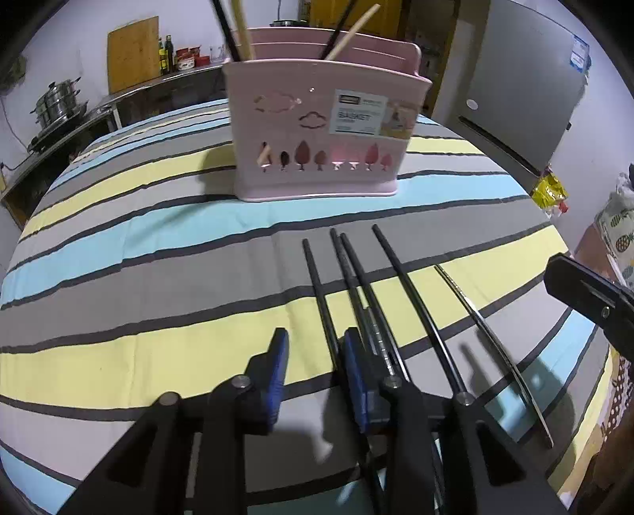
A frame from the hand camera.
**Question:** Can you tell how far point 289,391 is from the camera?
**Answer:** 10.8 centimeters

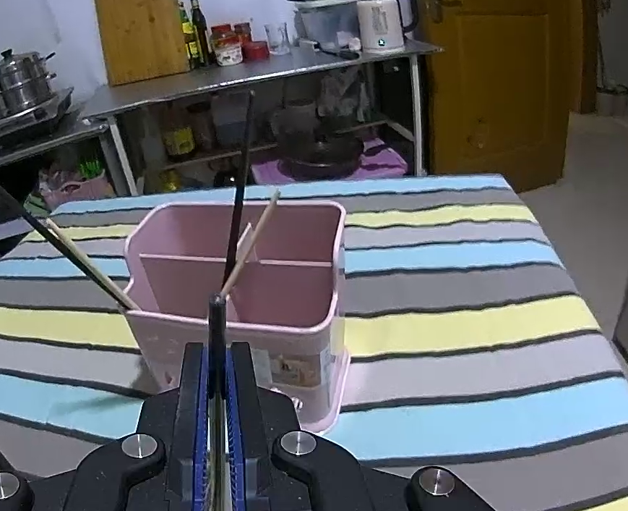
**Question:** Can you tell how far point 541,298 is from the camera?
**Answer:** 38.7 centimeters

